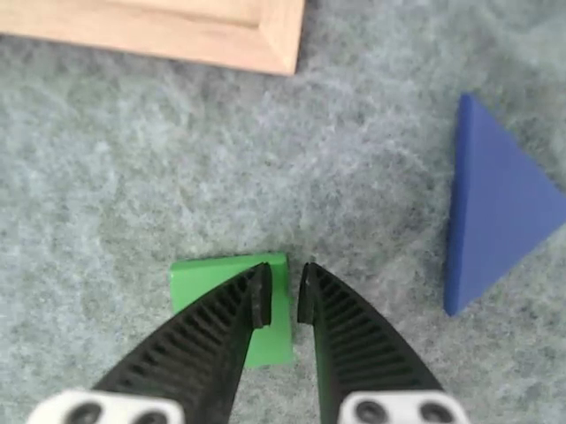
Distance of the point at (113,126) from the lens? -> about 113 millimetres
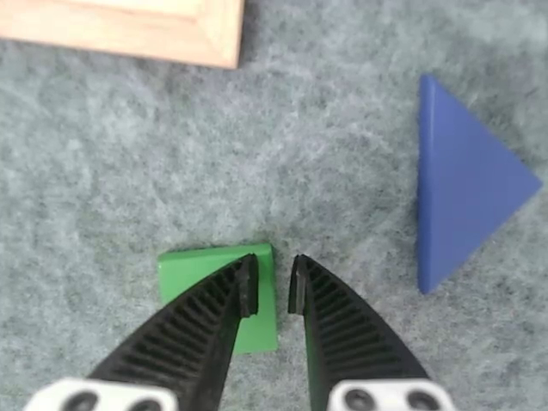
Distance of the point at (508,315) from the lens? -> about 139 millimetres
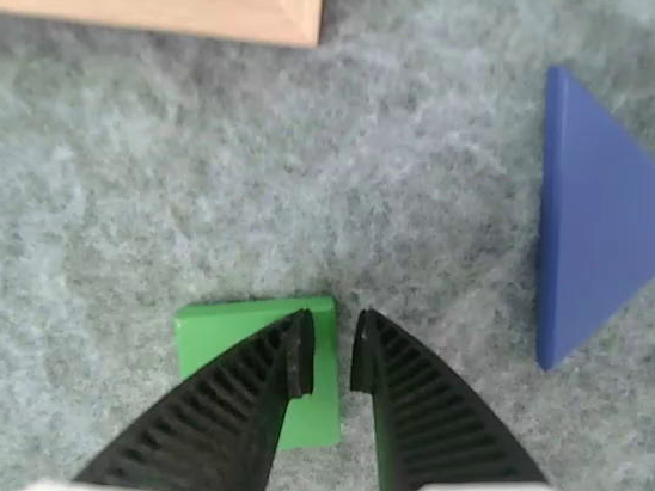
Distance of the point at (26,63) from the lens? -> about 110 millimetres
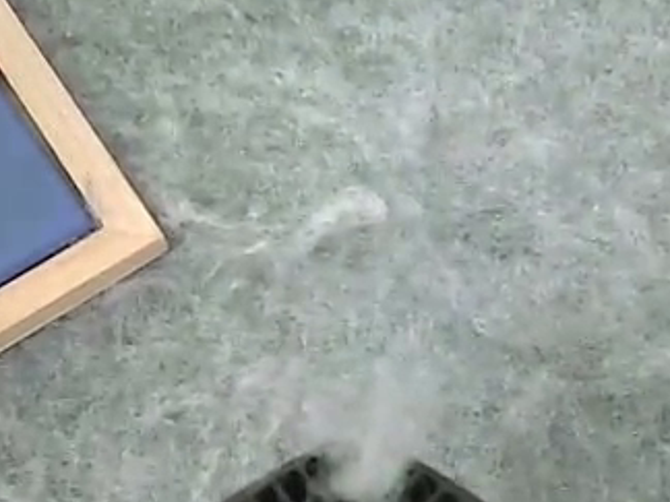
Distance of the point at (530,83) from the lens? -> about 248 millimetres
